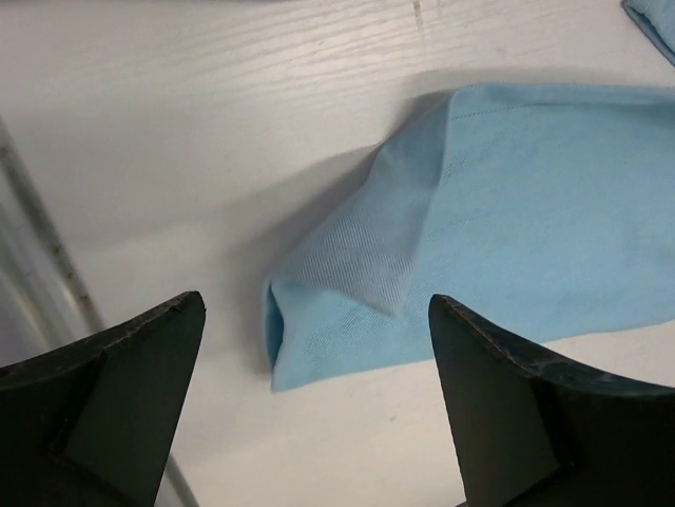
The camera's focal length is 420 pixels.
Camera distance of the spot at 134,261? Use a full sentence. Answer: The distance from the camera to the spot at 134,261 is 22.6 centimeters.
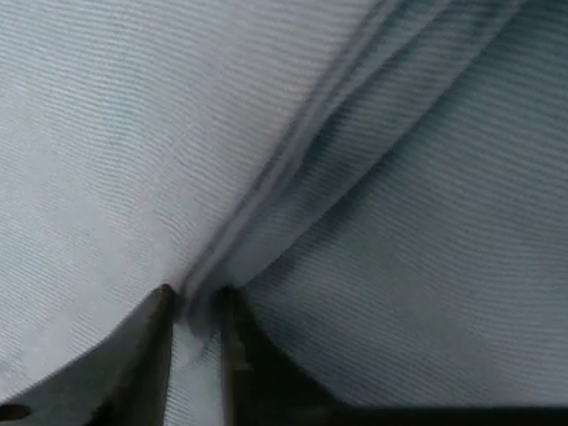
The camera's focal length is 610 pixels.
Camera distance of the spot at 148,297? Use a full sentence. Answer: The distance from the camera to the spot at 148,297 is 13.3 centimeters.
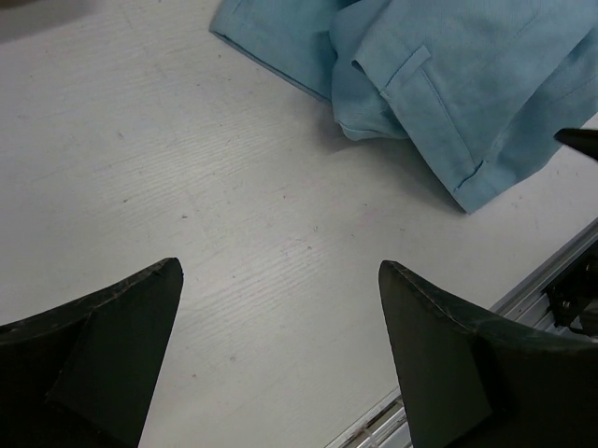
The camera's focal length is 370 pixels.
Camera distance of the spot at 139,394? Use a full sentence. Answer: The distance from the camera to the spot at 139,394 is 11.1 centimeters.
